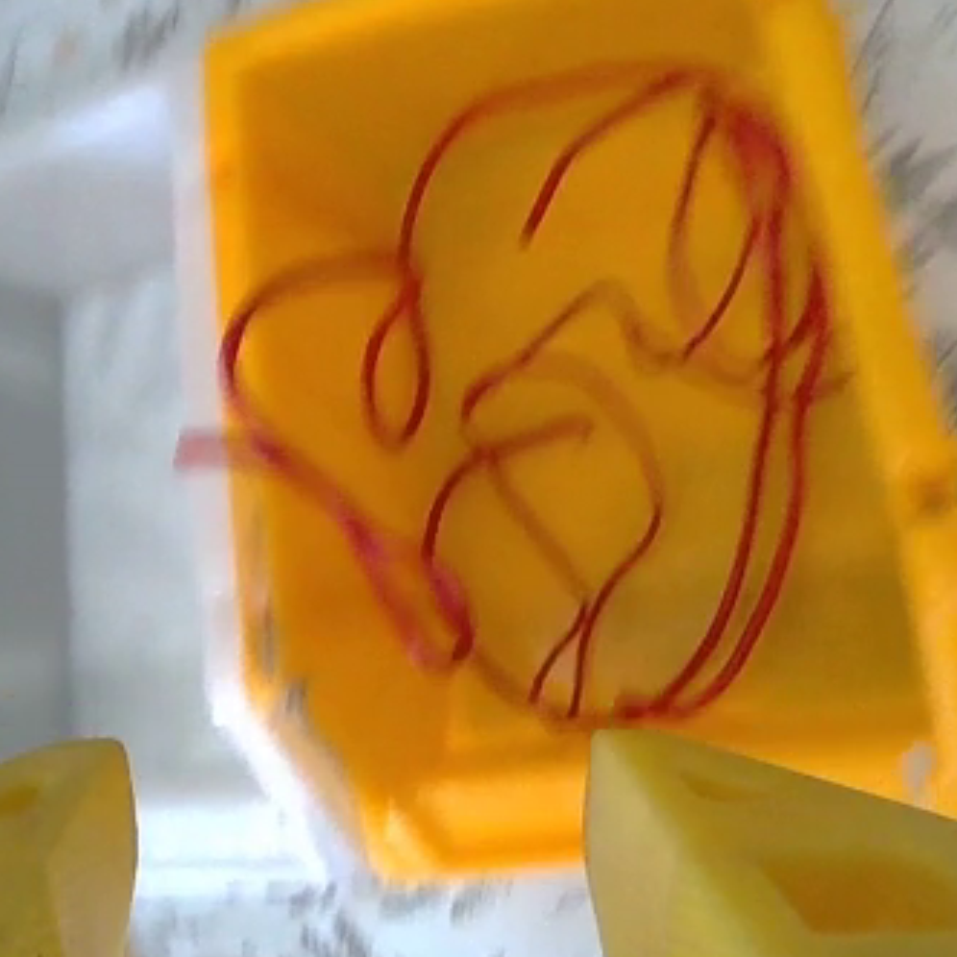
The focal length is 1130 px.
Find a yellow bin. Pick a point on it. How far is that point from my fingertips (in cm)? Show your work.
Where the fingertips would meet: at (360, 788), depth ≈ 9.3 cm
Yellow bin: at (577, 381), depth ≈ 26.8 cm
Ahead = object depth − fingertip depth = 26.8 − 9.3 = 17.5 cm
Right of the fingertips ≈ 5.4 cm
Down from the fingertips ≈ -3.0 cm
Distance = √(ahead² + right² + down²) = √(17.5² + 5.4² + (-3.0)²) = 18.6 cm
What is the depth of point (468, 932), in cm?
25.6
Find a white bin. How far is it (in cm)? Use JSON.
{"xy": [7, 606], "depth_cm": 31.0}
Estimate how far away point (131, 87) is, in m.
0.255
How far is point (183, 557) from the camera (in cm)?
31.4
